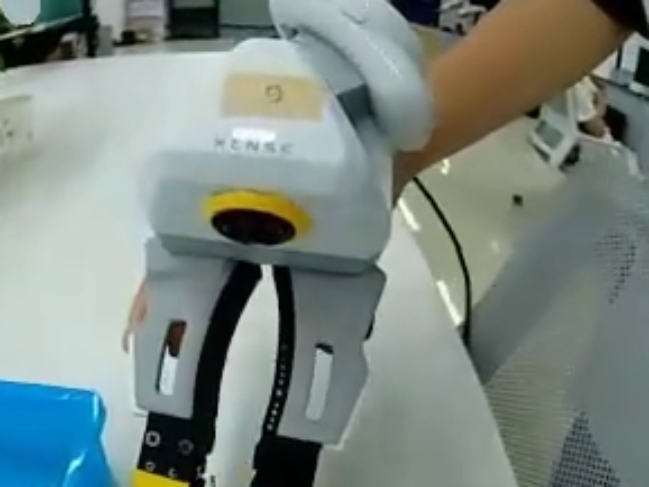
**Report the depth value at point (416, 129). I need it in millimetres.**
131 millimetres

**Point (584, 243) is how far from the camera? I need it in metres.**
0.291 metres

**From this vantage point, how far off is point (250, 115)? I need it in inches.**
4.4 inches

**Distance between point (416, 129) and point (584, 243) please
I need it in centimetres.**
22.3 centimetres

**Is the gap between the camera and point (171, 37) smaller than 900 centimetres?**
yes

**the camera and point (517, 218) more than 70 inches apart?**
yes

